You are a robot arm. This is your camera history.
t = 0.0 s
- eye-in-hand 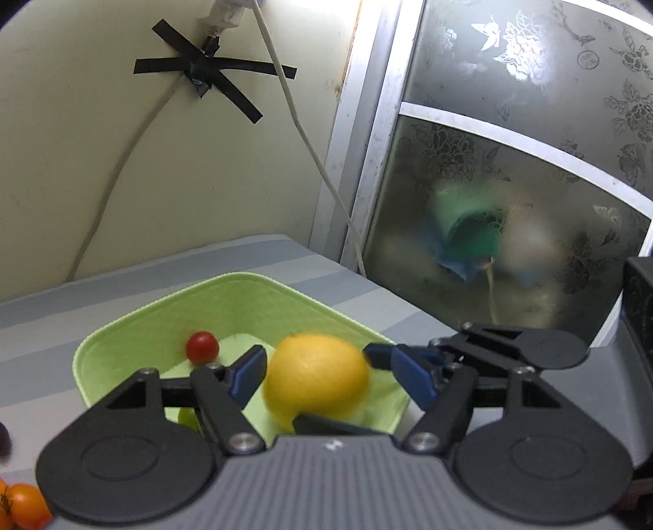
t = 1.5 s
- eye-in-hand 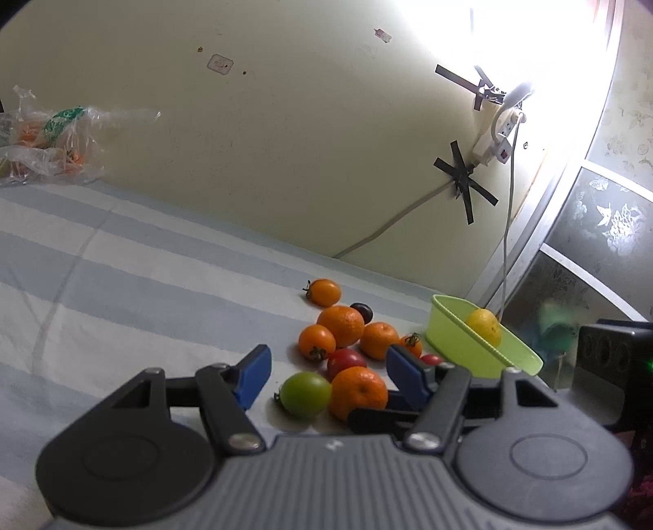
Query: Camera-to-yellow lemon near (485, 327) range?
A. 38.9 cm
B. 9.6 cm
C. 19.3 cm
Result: A
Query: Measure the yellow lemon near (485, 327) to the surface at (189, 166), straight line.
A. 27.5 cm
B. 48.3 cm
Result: B
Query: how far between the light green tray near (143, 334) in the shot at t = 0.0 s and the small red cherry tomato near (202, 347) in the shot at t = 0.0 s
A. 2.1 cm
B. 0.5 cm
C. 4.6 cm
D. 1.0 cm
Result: C
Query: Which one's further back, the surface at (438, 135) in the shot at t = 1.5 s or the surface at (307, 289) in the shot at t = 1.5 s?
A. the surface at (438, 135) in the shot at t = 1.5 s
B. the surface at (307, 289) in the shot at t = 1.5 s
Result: A
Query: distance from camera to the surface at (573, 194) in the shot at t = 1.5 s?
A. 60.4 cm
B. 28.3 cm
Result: A
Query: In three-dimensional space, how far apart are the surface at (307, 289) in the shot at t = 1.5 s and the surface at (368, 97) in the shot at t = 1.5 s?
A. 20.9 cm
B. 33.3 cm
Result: B
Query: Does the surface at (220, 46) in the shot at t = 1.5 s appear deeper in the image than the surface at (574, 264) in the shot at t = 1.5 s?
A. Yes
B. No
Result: B
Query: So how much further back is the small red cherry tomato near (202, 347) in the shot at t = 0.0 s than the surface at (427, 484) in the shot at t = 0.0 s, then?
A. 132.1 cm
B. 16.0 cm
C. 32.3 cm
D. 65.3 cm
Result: B
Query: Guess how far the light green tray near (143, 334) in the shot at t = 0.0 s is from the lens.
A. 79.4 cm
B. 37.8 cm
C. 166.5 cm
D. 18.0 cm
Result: D
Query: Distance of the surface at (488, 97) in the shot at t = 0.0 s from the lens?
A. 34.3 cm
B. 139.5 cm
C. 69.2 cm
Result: A
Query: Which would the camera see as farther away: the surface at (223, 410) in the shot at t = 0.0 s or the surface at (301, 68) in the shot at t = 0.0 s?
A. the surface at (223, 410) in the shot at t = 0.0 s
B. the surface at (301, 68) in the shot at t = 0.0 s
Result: B
